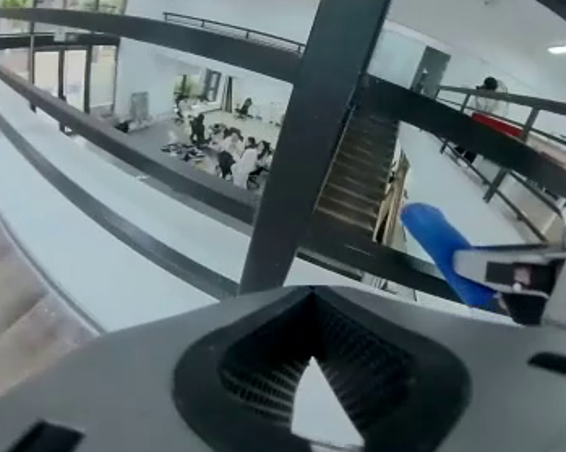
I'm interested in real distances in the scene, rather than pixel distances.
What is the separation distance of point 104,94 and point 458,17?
956.6 cm

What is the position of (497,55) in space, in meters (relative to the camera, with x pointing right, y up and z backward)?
(4.949, 3.645, -3.475)

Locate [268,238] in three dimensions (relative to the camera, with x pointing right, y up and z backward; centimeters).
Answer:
(-1.8, -1.6, -30.5)

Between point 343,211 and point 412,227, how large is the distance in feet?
13.662

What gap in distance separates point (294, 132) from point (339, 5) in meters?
0.125

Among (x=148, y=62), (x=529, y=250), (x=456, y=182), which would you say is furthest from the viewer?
(x=148, y=62)

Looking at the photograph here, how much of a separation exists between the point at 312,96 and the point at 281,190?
10.5cm

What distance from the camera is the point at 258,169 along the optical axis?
6.061 m

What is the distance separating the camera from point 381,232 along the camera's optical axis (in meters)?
4.173

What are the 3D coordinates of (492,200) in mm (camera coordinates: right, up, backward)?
(1722, 125, -1630)

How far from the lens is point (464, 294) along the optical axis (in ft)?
0.698

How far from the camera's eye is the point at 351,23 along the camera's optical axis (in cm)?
15.6

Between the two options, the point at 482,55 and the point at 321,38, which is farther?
the point at 482,55

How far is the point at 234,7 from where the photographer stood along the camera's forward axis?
4.931 metres

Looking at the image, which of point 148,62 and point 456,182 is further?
point 148,62

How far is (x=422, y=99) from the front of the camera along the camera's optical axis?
7.13 inches

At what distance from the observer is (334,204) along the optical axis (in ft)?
14.326

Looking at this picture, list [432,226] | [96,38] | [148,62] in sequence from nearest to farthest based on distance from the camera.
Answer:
[432,226] < [96,38] < [148,62]

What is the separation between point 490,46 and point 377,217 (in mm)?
4917

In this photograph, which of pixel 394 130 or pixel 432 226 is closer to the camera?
pixel 432 226

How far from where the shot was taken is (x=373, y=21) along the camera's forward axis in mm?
150

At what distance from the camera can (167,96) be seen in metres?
7.684

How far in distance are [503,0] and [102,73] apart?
10.327m
